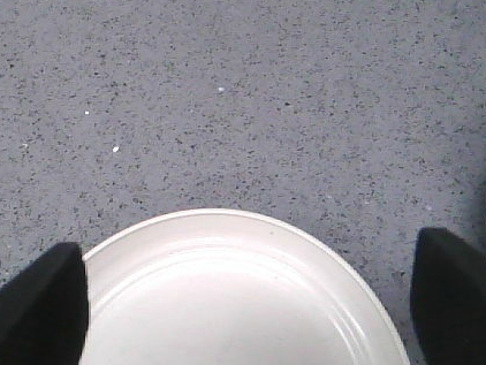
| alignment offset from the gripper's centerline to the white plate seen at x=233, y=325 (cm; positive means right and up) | -0.4, -13.8 |
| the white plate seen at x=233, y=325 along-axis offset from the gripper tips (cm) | 14.5 |
